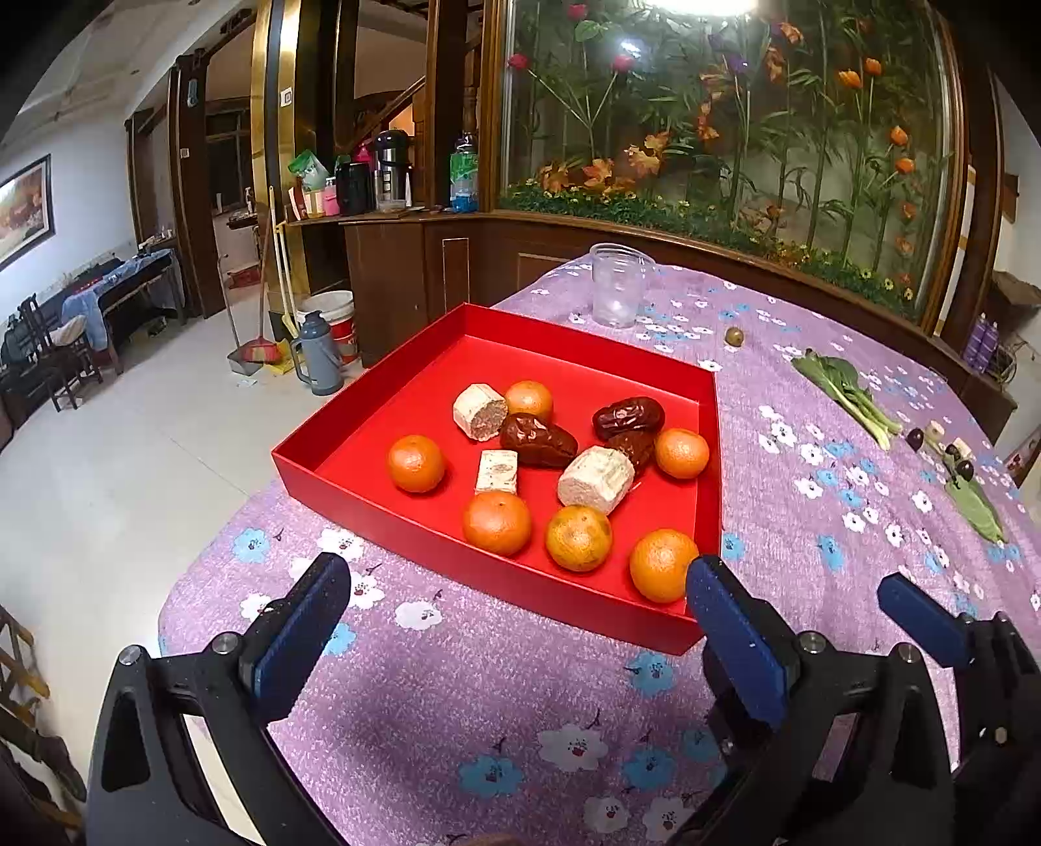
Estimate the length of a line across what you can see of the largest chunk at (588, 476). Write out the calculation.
Physical size ≈ 3.9 cm
Endpoints: (564, 471), (632, 487)
Size in pixels = sqrt((632 - 564)^2 + (487 - 471)^2) = 70 px
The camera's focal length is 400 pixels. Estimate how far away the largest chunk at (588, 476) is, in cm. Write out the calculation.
Depth = focal length * physical size / size in pixels = 400 * 3.9 / 70 = 22.3 cm
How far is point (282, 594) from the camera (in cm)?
16.7
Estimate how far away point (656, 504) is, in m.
0.232
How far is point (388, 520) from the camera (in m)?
0.174
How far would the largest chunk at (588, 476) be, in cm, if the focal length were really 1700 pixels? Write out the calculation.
Depth = focal length * physical size / size in pixels = 1700 * 3.9 / 70 = 94.7 cm
